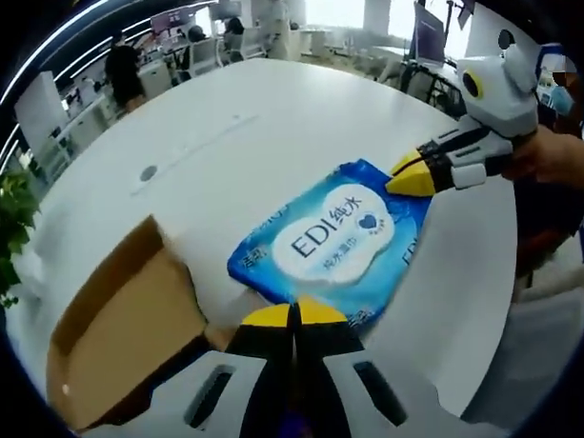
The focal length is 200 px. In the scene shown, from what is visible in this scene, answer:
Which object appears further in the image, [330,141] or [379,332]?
[330,141]

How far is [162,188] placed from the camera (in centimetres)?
27.0

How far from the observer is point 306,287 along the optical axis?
0.134 meters

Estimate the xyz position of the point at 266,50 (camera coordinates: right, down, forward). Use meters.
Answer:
(-0.434, -2.732, 2.418)

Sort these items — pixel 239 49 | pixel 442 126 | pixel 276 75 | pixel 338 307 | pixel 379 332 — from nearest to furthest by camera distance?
1. pixel 338 307
2. pixel 379 332
3. pixel 442 126
4. pixel 276 75
5. pixel 239 49

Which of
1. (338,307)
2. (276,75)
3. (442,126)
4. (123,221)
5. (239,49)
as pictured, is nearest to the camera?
(338,307)

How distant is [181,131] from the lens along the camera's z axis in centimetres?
36.4

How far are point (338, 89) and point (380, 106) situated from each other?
0.430 feet

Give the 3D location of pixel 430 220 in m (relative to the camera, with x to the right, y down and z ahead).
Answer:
(0.180, 0.003, 0.219)

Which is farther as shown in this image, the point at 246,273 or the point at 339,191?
the point at 339,191

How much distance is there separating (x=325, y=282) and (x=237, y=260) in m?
0.071

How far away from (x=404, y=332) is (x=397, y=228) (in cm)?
10.5

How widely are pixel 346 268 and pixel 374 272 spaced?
0.023 m

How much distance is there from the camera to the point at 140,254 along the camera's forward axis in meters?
0.178

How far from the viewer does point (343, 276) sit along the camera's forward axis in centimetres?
13.4

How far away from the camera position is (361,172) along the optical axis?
19.0 cm

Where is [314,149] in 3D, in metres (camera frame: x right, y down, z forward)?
(0.035, -0.107, 0.298)

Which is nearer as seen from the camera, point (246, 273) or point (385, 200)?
point (246, 273)

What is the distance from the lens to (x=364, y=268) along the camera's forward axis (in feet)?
0.448

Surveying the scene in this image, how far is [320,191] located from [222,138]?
0.244 m

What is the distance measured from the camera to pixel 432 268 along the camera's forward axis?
183 mm

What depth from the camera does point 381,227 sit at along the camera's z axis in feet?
0.511

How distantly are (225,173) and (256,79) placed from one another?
1.489 ft
